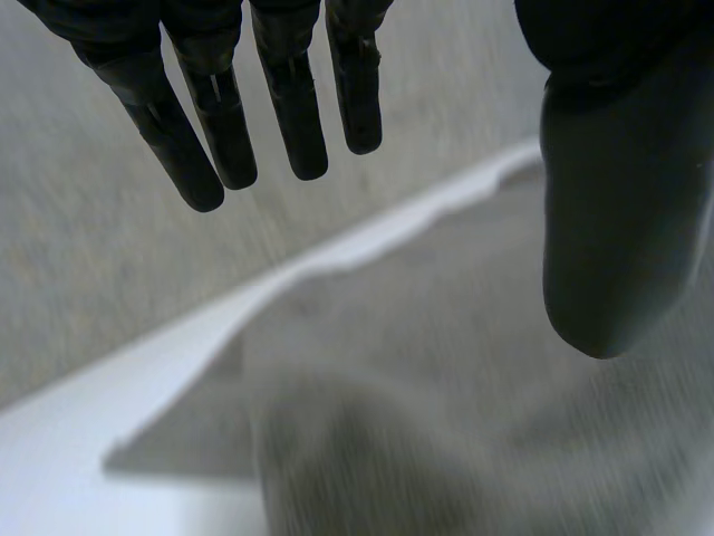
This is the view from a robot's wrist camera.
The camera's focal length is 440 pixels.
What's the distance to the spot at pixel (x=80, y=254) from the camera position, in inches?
about 23.2in
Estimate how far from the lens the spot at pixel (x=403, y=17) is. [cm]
about 81.5cm
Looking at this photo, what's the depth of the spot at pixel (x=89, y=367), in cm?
about 59.4cm
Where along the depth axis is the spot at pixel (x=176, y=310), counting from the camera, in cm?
about 65.6cm
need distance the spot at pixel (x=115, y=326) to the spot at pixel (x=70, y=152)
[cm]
about 24.2cm
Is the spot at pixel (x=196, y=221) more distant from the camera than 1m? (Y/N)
N
